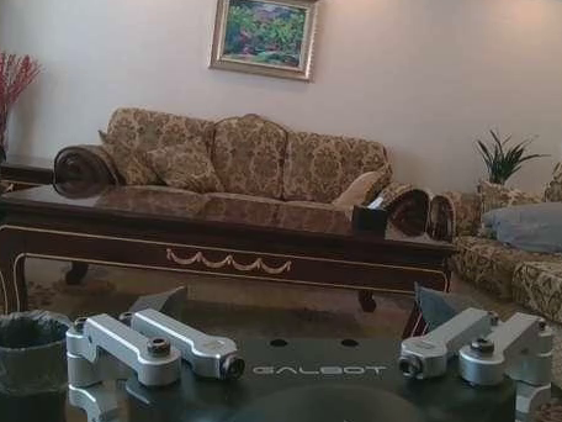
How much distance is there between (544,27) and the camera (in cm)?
386.0

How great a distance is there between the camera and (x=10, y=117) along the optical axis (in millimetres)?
3543

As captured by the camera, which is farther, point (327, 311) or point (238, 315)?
point (327, 311)

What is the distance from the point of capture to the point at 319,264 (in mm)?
1798

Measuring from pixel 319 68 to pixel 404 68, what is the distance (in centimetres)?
68.3

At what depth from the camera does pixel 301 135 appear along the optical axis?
11.597ft

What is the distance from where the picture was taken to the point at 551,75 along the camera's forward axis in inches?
153.59

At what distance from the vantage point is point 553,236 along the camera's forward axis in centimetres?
225.7

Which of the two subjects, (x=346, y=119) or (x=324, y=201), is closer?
(x=324, y=201)

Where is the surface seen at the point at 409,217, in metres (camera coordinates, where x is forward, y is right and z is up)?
(3.005, 0.798, -0.040)

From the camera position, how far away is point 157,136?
338.1 cm

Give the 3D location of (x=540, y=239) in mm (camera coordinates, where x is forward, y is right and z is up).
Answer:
(2251, 1209, -134)

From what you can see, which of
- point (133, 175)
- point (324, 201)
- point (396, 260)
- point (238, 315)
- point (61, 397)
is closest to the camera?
point (61, 397)

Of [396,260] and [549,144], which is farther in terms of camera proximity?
[549,144]

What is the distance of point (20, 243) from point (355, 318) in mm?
1535

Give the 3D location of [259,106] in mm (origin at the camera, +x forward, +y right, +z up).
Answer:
(3738, -168, 816)

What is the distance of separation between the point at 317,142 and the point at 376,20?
1133 millimetres

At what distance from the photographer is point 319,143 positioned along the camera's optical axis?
3.51 meters

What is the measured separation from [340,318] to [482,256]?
2.402ft

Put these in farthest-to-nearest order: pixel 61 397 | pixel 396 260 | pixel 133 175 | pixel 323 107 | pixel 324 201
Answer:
pixel 323 107 → pixel 324 201 → pixel 133 175 → pixel 396 260 → pixel 61 397

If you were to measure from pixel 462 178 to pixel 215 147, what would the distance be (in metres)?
2.02

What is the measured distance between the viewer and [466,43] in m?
3.81

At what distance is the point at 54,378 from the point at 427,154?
3.33 m
